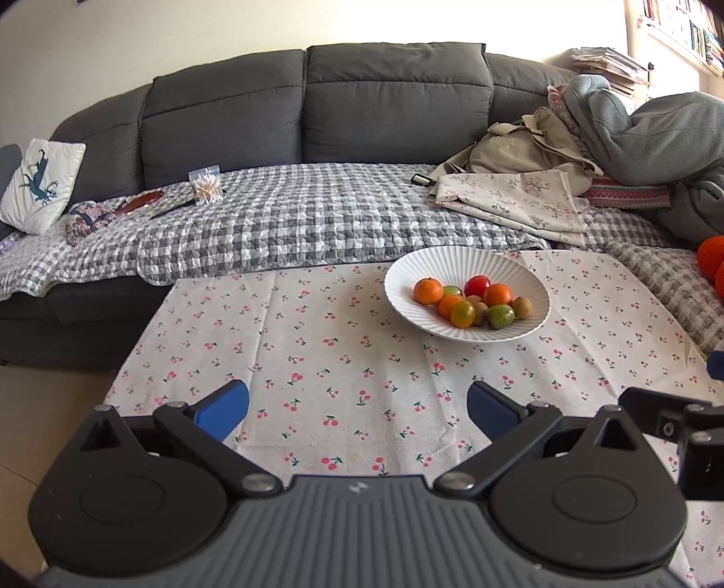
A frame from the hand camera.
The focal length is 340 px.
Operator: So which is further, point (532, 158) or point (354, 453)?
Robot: My answer is point (532, 158).
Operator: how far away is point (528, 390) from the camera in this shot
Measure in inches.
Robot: Close to 12.3 inches.
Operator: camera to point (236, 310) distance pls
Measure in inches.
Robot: 17.8 inches or so.
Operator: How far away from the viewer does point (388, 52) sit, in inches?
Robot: I'd say 33.3 inches.
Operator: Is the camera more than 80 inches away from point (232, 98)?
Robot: no
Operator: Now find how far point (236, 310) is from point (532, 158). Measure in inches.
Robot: About 29.7 inches apart.
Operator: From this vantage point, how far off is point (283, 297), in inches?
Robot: It's roughly 18.5 inches from the lens.
